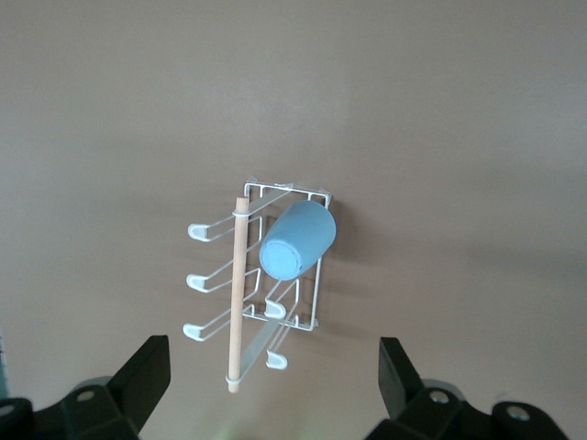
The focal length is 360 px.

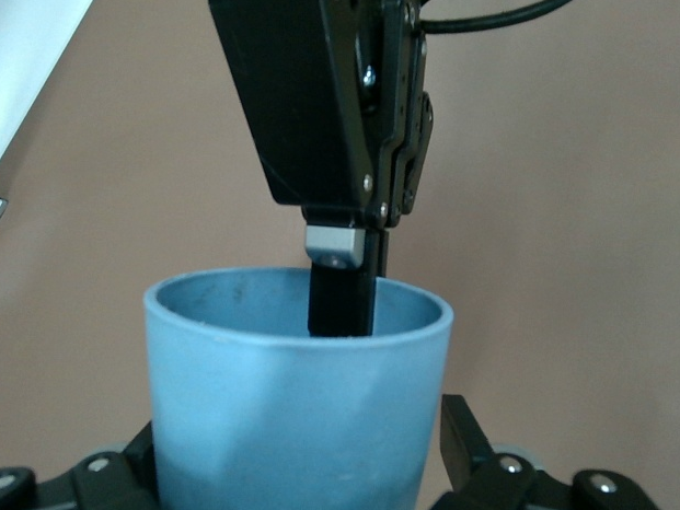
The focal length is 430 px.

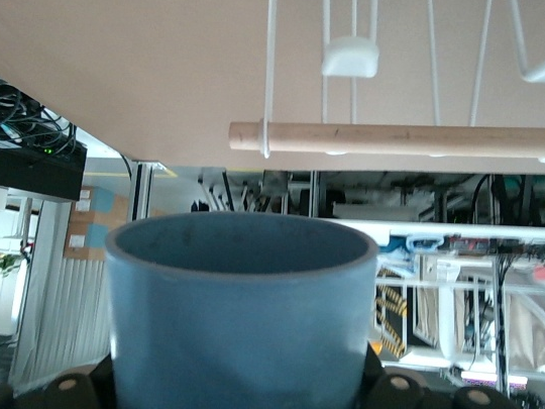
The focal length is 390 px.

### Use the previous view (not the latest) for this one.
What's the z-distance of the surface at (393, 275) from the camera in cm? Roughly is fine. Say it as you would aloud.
Fifty-one centimetres.

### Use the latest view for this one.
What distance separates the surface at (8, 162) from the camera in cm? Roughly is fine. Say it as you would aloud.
Sixty-eight centimetres.

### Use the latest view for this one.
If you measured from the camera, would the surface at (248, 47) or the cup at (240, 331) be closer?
The cup at (240, 331).

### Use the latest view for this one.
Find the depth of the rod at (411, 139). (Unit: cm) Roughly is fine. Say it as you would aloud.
Eighteen centimetres.

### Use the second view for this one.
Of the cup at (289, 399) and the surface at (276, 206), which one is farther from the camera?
The surface at (276, 206).

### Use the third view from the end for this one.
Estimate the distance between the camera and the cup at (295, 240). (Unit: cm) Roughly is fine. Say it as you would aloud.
Forty centimetres.

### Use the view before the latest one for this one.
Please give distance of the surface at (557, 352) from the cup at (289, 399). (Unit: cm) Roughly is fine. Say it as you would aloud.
Forty-eight centimetres.

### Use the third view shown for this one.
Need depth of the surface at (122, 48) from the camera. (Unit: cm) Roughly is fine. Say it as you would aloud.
Forty-four centimetres.

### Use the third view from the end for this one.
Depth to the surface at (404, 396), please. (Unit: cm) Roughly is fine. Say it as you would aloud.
Eleven centimetres.

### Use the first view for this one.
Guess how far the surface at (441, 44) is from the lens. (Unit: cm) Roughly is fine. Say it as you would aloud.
Forty-five centimetres.

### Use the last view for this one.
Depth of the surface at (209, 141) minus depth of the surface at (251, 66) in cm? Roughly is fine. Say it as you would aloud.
Twenty-eight centimetres.

